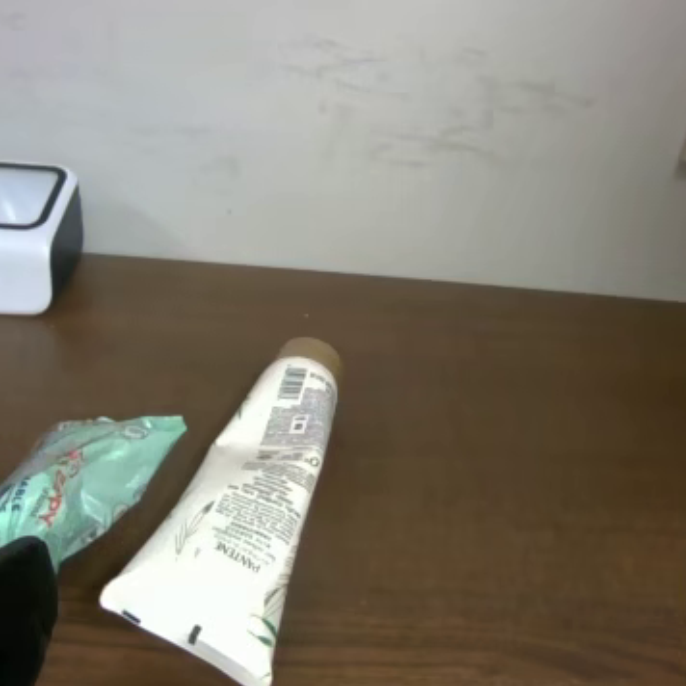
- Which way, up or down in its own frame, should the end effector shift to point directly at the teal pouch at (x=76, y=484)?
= down
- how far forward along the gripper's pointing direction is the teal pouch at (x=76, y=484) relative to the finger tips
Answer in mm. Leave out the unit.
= 160
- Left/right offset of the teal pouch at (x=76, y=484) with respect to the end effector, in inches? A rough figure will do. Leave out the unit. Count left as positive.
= +5
